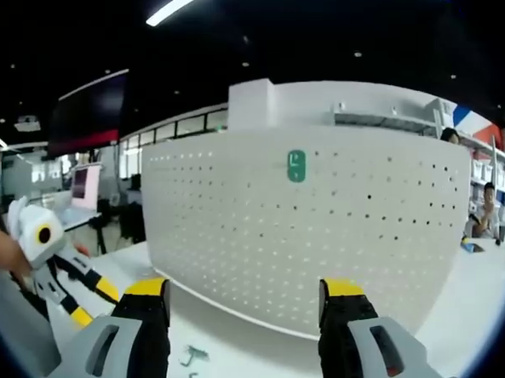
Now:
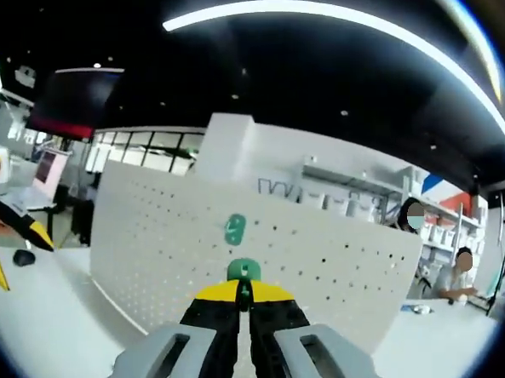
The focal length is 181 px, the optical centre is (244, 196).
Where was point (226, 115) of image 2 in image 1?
[243, 84]
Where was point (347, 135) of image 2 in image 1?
[367, 77]
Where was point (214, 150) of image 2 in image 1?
[242, 119]
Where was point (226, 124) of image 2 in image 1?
[247, 92]
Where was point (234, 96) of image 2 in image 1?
[245, 64]
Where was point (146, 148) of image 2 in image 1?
[174, 139]
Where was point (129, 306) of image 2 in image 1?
[198, 282]
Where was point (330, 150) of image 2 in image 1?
[355, 94]
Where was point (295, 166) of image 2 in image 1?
[326, 116]
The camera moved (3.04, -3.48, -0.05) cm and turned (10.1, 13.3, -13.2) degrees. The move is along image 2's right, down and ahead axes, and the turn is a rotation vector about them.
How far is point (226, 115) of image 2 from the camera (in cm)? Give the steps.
Same point in image 1: (243, 84)
Lens distortion: too large to triangulate
Estimated depth ≈ 282.9 cm
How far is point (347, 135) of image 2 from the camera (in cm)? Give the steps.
Same point in image 1: (367, 77)
Lens distortion: too large to triangulate
Estimated depth ≈ 238.2 cm
